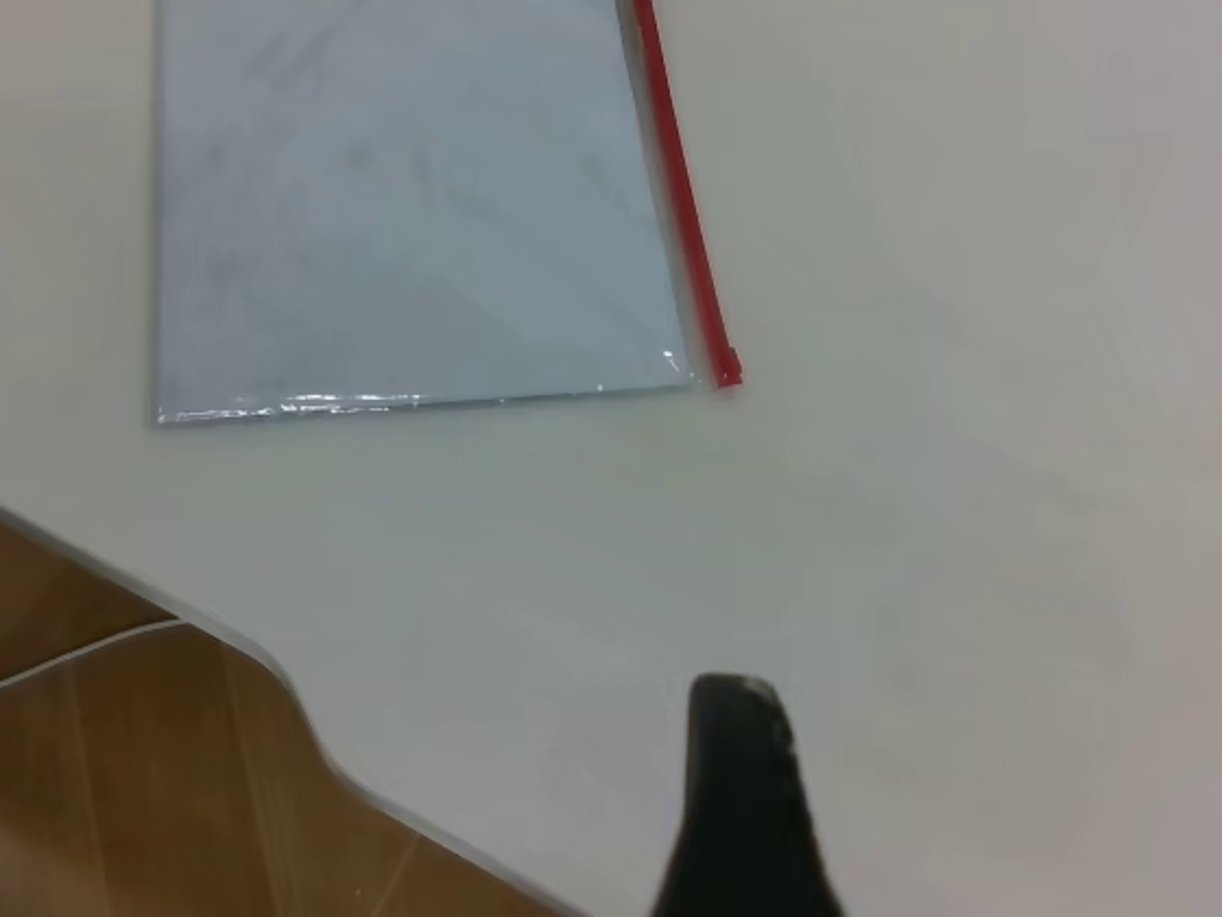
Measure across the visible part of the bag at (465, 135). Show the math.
Physical size ≈ 23.3 cm
Edges: (156, 153), (672, 123)
Apparent size = √((672 − 156)² + (153 − 123)²) = 517 px
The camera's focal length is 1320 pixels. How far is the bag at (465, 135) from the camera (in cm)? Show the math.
Depth = focal length × physical size ÷ apparent size = 1320 × 23.3 ÷ 517 = 59.5 cm
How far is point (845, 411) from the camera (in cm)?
54.4
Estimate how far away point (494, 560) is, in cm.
50.2
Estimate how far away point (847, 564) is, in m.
0.510
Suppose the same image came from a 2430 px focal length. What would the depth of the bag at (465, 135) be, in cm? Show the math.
Depth = focal length × physical size ÷ apparent size = 2430 × 23.3 ÷ 517 = 109.5 cm
